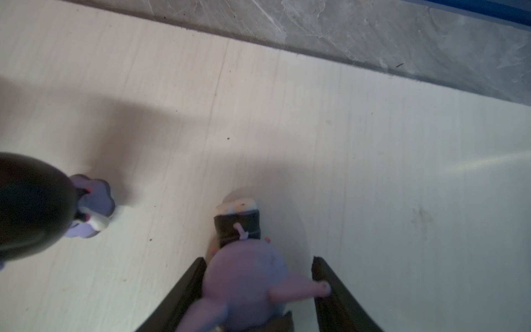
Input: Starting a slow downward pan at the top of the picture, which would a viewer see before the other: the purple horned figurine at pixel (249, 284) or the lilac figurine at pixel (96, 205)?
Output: the lilac figurine
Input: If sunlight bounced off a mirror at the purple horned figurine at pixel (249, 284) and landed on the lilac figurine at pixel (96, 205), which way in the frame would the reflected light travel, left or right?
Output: left
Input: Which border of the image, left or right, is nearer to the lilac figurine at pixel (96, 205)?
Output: left
